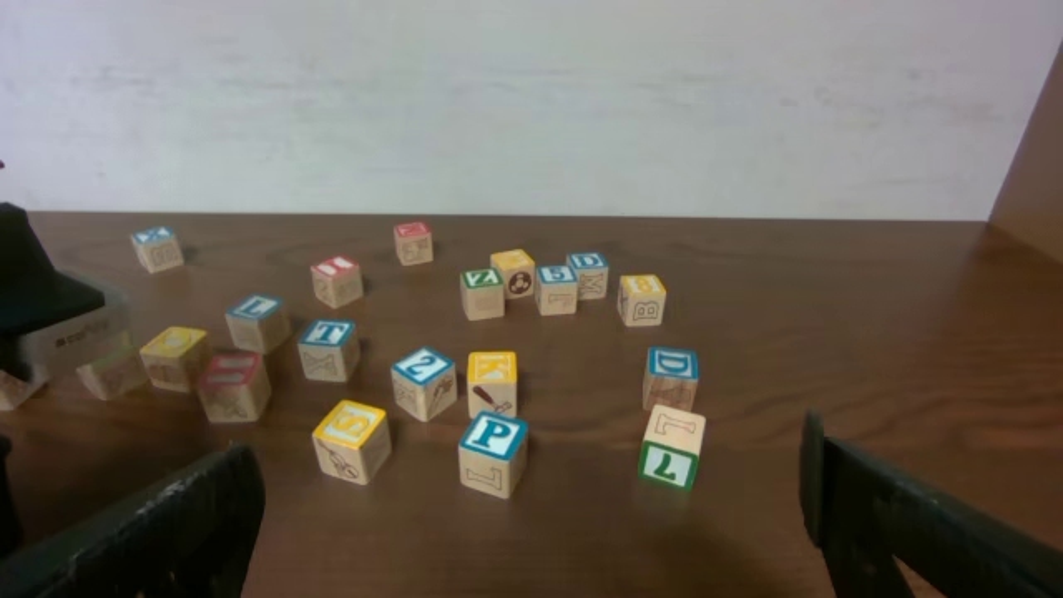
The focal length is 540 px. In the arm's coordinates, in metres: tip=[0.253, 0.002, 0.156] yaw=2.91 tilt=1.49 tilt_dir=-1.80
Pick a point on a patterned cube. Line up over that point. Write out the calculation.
Patterned cube: pixel (422, 372)
Where the gripper would land: below the picture
Error right in the picture ≈ -0.066 m
Error up in the picture ≈ 0.203 m
Picture right, in the arm's axes = (cos(yaw), sin(yaw)) = (cos(2.91), sin(2.91)) = (-0.973, 0.230)
Picture up, in the arm's axes = (-sin(yaw), cos(yaw)) = (-0.230, -0.973)
Move = error right × picture right + error up × picture up = -0.066 × (-0.973, 0.230) + 0.203 × (-0.230, -0.973) = (0.018, -0.213) m
New position = tip + move = (0.253, 0.002) + (0.018, -0.213) = (0.271, -0.211) m
Distance to move = √(0.018² + (-0.213)²) = 0.214 m
Lined up already (within 0.02 m)? 0.214 ≥ 0.02, so no
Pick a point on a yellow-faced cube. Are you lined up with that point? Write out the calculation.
Yellow-faced cube: pixel (640, 298)
Where the gripper would land: below the picture
Error right in the picture ≈ 0.087 m
Error up in the picture ≈ 0.307 m
Picture right, in the arm's axes = (cos(yaw), sin(yaw)) = (cos(2.91), sin(2.91)) = (-0.973, 0.230)
Picture up, in the arm's axes = (-sin(yaw), cos(yaw)) = (-0.230, -0.973)
Move = error right × picture right + error up × picture up = 0.087 × (-0.973, 0.230) + 0.307 × (-0.230, -0.973) = (-0.155, -0.279) m
New position = tip + move = (0.253, 0.002) + (-0.155, -0.279) = (0.098, -0.277) m
Distance to move = √((-0.155)² + (-0.279)²) = 0.319 m
Lined up (within 0.02 m)? 0.319 ≥ 0.02, so no
